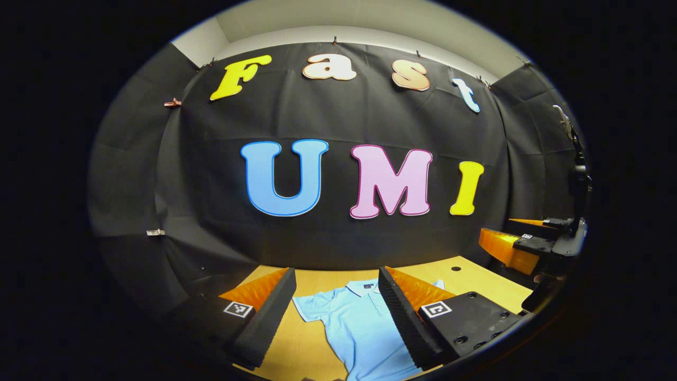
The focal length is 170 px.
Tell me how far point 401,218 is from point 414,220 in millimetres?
65

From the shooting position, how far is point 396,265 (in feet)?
2.331

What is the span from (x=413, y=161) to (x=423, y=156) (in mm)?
63

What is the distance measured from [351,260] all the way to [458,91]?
1178mm

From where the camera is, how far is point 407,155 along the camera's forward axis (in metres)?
0.634

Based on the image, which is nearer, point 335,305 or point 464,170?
point 335,305

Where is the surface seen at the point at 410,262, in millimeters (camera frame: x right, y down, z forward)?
(331, 371, 717)

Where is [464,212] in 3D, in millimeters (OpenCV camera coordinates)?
(619, 108, 701)

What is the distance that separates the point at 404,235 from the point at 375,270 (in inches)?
9.34

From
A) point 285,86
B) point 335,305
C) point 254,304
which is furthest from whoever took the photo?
point 285,86

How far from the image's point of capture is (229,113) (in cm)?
52.1

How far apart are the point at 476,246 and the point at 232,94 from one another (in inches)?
61.10

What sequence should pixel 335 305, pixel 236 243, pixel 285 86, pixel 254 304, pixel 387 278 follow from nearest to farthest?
pixel 254 304 → pixel 387 278 → pixel 335 305 → pixel 285 86 → pixel 236 243

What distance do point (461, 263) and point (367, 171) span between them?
0.737 meters

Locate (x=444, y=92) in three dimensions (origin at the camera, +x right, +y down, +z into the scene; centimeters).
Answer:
(54.1, -60.9, 61.6)

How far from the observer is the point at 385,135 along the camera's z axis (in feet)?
2.034

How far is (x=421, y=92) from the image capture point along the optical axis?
0.614 m

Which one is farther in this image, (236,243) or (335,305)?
(236,243)

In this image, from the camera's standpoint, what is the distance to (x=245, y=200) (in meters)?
0.583

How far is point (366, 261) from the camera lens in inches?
27.58

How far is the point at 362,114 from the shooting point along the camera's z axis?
60.2 centimetres

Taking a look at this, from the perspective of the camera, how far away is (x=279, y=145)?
22.38 inches

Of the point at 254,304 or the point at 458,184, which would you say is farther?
the point at 458,184
